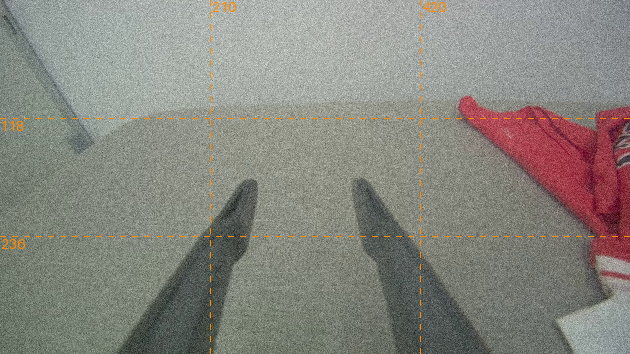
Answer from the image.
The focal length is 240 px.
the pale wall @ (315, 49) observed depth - 19.1 inches
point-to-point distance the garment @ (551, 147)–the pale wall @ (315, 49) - 16.2 inches
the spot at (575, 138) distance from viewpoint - 9.1 inches
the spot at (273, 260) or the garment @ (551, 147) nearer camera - The spot at (273, 260)
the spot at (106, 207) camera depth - 8.5 inches
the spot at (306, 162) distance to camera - 9.5 inches
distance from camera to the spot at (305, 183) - 8.6 inches
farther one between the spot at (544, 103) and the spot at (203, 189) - The spot at (544, 103)
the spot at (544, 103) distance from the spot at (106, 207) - 22.2 inches
